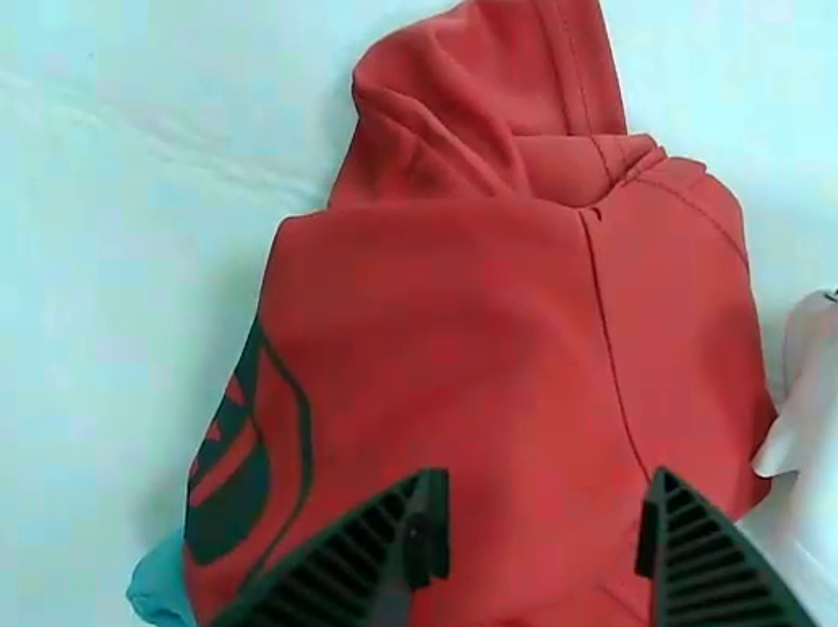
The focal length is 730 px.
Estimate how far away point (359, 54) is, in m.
0.249
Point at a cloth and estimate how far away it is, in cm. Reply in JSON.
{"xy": [511, 307], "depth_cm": 17.7}
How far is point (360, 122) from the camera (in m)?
0.233
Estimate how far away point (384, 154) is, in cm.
22.6
